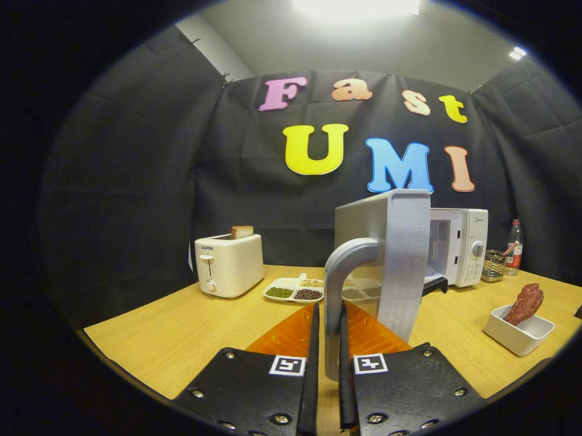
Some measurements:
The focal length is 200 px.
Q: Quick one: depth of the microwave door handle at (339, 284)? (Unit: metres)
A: About 0.113 m
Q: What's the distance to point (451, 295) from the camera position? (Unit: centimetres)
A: About 32.0 cm
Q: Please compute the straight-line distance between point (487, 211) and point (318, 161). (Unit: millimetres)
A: About 713 mm
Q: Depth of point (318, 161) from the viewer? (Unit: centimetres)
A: About 86.3 cm
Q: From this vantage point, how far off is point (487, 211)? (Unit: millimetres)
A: About 301 mm
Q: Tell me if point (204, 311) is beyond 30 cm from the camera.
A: Yes
